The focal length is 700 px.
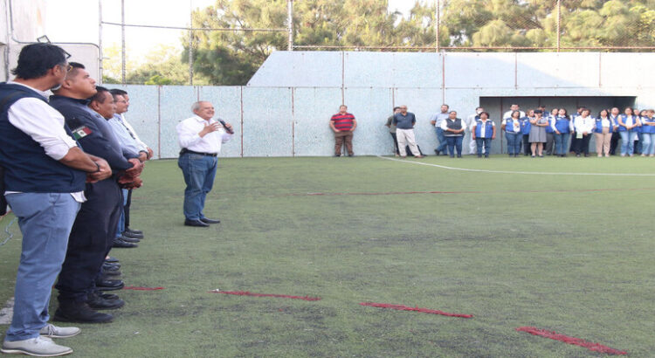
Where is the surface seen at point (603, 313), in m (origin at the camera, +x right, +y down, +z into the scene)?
(1.66, 0.81, 4.20)

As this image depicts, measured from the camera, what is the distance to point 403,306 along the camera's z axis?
436 centimetres

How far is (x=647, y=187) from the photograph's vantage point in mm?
11828

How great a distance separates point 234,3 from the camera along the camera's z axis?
3372 cm

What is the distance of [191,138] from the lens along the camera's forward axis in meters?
7.97

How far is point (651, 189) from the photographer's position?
37.4 feet

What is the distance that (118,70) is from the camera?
236 ft

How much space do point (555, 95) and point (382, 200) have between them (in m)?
16.0

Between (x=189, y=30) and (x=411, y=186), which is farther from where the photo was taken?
(x=189, y=30)

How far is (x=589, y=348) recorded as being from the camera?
139 inches

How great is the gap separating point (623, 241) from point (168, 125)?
57.8ft

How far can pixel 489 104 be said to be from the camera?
25.4 meters

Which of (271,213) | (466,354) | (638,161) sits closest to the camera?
(466,354)

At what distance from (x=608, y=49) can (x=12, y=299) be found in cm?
2535

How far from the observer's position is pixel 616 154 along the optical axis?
23.9m

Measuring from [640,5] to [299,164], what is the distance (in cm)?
2066

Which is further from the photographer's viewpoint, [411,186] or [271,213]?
[411,186]

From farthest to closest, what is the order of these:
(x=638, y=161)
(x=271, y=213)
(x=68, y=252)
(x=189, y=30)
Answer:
(x=189, y=30) → (x=638, y=161) → (x=271, y=213) → (x=68, y=252)

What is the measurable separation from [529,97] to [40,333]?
77.6ft

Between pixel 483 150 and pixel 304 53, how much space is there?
23.0 ft

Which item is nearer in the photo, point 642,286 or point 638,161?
point 642,286

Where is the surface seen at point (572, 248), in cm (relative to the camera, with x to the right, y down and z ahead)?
(226, 64, 642)

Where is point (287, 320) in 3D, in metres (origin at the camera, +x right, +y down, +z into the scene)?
(-0.23, 0.83, 4.10)
